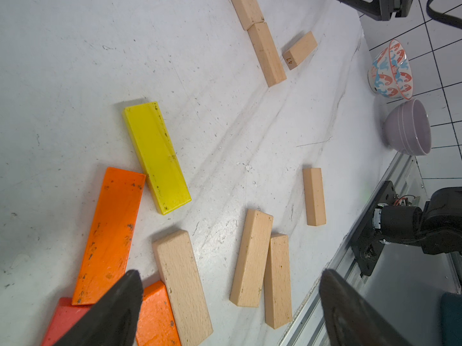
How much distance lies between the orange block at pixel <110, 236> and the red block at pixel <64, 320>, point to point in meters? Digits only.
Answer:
0.05
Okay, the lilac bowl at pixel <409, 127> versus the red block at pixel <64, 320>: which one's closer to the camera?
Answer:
red block
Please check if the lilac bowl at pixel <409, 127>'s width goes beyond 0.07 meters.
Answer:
Yes
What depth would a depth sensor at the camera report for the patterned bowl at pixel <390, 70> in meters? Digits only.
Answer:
0.42
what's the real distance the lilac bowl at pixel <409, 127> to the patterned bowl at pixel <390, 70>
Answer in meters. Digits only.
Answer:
0.11
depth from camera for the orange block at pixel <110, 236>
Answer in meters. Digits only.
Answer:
0.16
